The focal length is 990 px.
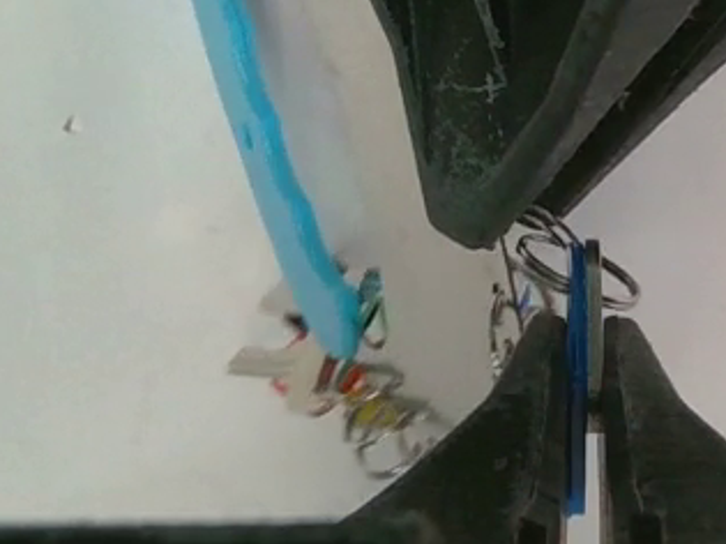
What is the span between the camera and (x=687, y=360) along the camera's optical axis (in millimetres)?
393

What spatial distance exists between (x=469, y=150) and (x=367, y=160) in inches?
6.92

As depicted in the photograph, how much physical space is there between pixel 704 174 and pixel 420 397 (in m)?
0.136

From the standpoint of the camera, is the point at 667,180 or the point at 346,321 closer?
the point at 346,321

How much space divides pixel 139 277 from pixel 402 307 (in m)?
0.082

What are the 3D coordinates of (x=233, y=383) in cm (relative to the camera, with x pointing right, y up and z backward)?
(-3.6, -3.3, -31.4)

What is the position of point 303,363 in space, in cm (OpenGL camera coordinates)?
(-1.7, -2.8, -32.1)

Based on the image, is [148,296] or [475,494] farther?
[148,296]

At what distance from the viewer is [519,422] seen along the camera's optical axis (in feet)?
0.330

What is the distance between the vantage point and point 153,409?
30.7cm

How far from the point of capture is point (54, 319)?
0.939 feet

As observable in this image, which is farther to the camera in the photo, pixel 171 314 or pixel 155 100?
pixel 171 314

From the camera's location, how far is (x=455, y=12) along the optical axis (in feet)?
0.392

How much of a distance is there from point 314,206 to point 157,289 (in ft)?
0.159

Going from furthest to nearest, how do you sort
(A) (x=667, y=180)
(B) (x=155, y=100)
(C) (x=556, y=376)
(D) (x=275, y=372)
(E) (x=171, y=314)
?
(A) (x=667, y=180)
(D) (x=275, y=372)
(E) (x=171, y=314)
(B) (x=155, y=100)
(C) (x=556, y=376)

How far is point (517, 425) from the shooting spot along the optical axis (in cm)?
9.9

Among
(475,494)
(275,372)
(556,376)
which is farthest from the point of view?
(275,372)

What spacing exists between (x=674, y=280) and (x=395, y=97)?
5.67 inches

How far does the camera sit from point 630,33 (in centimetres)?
9.6

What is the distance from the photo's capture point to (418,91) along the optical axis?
0.136m

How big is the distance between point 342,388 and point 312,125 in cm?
8.8

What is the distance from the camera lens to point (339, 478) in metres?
0.342

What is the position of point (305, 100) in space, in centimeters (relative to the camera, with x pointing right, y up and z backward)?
(-1.5, 4.9, -28.9)
